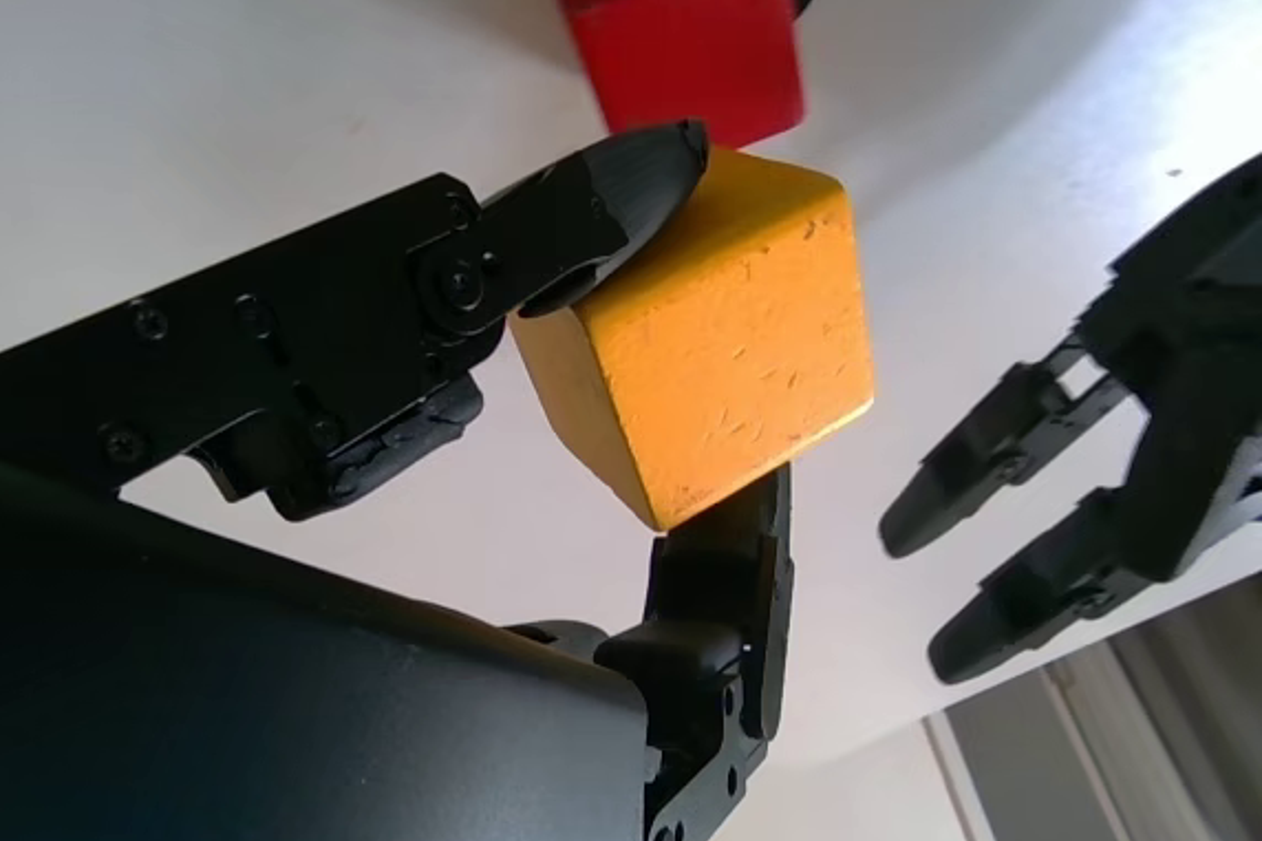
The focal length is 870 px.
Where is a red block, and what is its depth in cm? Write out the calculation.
Location: (680, 20)
Endpoints: (576, 43), (793, 43)
Apparent size = 793 - 576 = 217 px
Actual size ≈ 4.6 cm
Distance = focal length × actual size / apparent size = 870 × 4.6 / 217 = 18.4 cm
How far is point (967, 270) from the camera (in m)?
0.324
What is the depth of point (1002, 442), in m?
0.266
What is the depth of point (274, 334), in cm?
8.1
